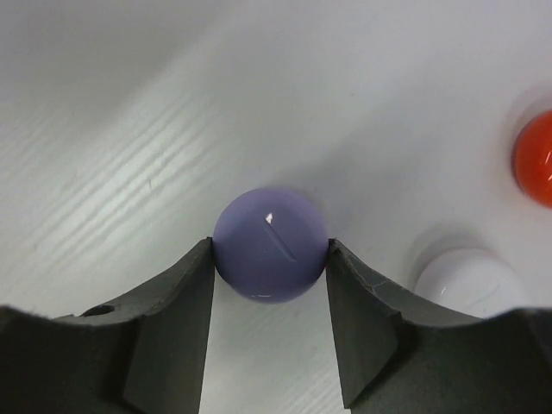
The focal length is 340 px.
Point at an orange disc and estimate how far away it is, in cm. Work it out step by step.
Location: (533, 148)
Edge pixels: (533, 120), (533, 198)
Size in pixels = 198 - 120 = 78 px
Physical size ~ 3.6 cm
Depth = focal length * physical size / size in pixels = 340 * 3.6 / 78 = 15.7 cm
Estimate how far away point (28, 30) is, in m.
0.140
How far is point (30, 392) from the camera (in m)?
0.038
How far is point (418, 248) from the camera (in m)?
0.161
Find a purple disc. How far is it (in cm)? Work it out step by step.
Location: (271, 236)
Edge pixels: (213, 245), (328, 245)
Size in pixels = 328 - 213 = 115 px
Physical size ~ 4.7 cm
Depth = focal length * physical size / size in pixels = 340 * 4.7 / 115 = 13.9 cm
